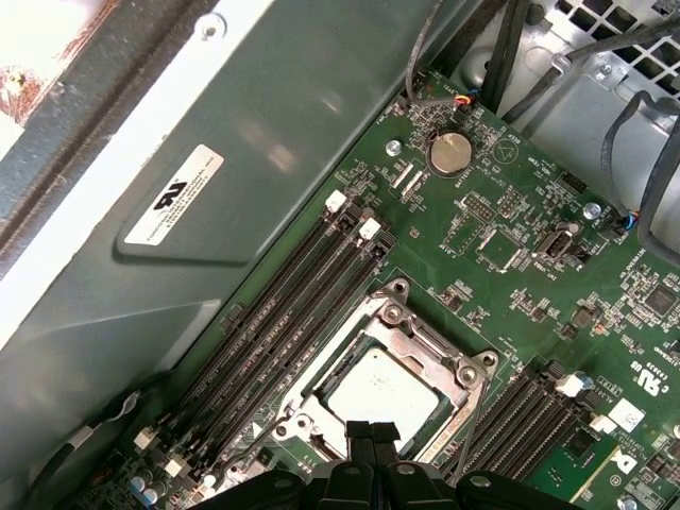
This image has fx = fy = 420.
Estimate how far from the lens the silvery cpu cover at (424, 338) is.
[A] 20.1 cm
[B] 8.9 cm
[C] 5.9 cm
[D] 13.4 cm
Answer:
A
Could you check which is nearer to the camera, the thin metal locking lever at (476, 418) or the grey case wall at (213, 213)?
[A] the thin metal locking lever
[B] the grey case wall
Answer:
B
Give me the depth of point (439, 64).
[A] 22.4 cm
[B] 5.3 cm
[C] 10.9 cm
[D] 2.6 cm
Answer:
A
